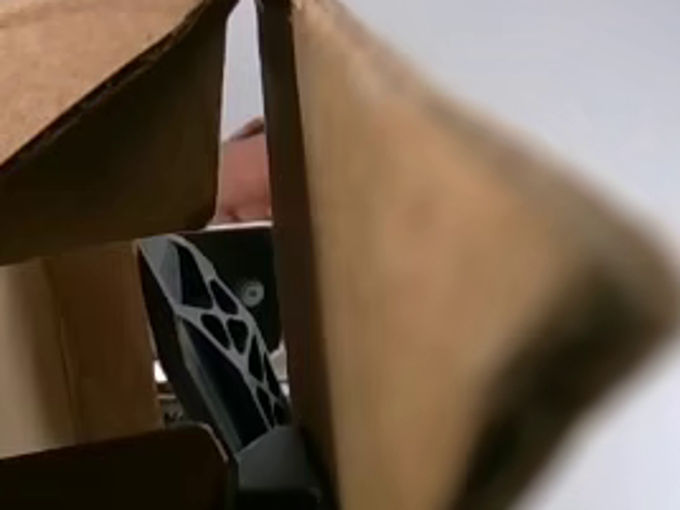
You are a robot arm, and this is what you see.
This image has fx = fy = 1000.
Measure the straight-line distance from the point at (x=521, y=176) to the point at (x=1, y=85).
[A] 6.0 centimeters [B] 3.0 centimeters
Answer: [B] 3.0 centimeters
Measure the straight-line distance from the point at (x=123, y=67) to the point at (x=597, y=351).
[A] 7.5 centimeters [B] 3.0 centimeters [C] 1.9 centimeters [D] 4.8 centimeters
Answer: [B] 3.0 centimeters
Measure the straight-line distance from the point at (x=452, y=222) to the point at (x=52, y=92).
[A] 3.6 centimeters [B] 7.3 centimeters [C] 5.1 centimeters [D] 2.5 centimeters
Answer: [D] 2.5 centimeters
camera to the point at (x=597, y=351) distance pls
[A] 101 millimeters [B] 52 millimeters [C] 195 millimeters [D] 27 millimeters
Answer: [B] 52 millimeters
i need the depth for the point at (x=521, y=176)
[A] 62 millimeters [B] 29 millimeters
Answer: [A] 62 millimeters
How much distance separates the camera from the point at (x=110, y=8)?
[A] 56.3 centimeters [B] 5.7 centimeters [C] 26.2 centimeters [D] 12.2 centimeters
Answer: [B] 5.7 centimeters
